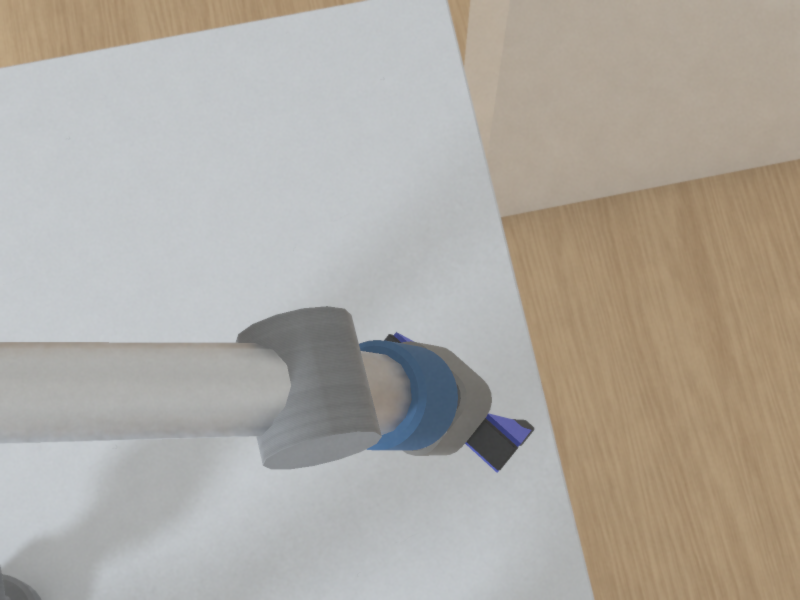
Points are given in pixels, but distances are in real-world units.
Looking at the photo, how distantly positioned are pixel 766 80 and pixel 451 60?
0.645 m

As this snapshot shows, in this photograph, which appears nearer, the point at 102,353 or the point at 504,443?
the point at 102,353

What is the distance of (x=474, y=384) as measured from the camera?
75.7 centimetres

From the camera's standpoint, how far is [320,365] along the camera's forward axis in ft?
2.034

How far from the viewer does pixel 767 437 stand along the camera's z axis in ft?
6.544

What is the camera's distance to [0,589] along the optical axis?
1.077 m

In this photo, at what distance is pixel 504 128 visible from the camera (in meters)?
1.793

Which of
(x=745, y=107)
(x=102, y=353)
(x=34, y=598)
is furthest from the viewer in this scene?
(x=745, y=107)

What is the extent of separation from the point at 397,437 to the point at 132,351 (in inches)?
6.19

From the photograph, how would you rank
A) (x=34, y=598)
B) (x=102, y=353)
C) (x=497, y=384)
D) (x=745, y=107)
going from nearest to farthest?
(x=102, y=353)
(x=34, y=598)
(x=497, y=384)
(x=745, y=107)

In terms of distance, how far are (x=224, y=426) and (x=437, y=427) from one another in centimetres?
14.7

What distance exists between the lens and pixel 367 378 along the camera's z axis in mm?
654

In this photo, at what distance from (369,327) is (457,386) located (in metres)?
0.507

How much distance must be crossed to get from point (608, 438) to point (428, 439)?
1.300m

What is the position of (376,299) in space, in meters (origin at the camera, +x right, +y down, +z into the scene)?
(-0.020, 0.000, 1.253)

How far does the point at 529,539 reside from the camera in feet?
3.906

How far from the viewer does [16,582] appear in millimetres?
1146

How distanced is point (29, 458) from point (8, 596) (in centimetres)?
12.1

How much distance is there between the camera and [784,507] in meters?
1.965

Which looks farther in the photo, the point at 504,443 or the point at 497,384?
the point at 497,384

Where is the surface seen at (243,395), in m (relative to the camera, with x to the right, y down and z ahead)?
(-0.064, 0.039, 0.607)

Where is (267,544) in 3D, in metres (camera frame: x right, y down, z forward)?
(-0.107, 0.197, 1.189)

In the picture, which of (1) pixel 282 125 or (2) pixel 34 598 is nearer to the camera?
(2) pixel 34 598
